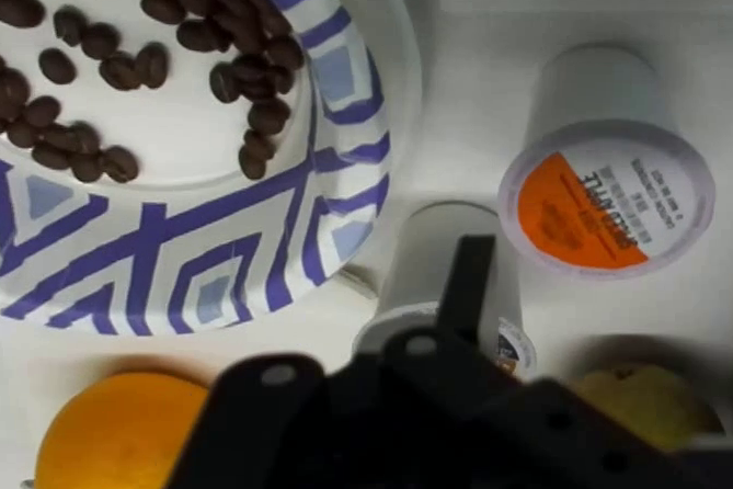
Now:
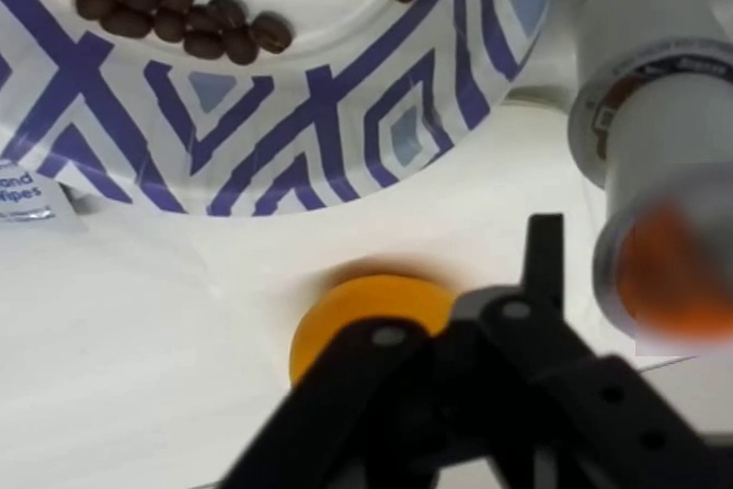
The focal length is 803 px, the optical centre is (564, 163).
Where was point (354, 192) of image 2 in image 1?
[148, 331]
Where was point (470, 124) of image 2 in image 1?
[271, 307]
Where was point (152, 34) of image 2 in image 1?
[4, 136]
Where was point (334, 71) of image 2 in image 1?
[169, 212]
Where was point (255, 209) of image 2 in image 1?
[49, 322]
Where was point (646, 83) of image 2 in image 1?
hidden
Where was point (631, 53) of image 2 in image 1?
[421, 303]
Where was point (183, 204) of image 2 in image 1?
out of view
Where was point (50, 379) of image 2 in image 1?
out of view
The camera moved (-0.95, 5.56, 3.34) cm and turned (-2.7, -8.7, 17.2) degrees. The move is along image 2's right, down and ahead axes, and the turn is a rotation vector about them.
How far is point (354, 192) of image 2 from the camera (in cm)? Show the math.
Same point in image 1: (148, 331)
Lens distortion: small
Corrected for the turn = (148, 331) rotated by (2.7, 8.7, -17.2) degrees = (351, 374)
Disparity in y = 374 - 192 = 182 px
Pixels from centre = 374 - 163 = 211 px
Depth = (focal length * move down - pixels from centre * move ahead) / disparity = (803 * 5.56 - 211 * 3.34) / 182 = (4464.68 - 704.74) / 182 = 3759.94 / 182 = 20.7 cm
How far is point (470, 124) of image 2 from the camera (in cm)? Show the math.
Same point in image 1: (271, 307)
Lens distortion: small
Corrected for the turn = (271, 307) rotated by (2.7, 8.7, -17.2) degrees = (450, 323)
Disparity in y = 323 - 124 = 199 px
Pixels from centre = 323 - 163 = 160 px
Depth = (focal length * move down - pixels from centre * move ahead) / disparity = (803 * 5.56 - 160 * 3.34) / 199 = (4464.68 - 534.4) / 199 = 3930.28 / 199 = 19.8 cm
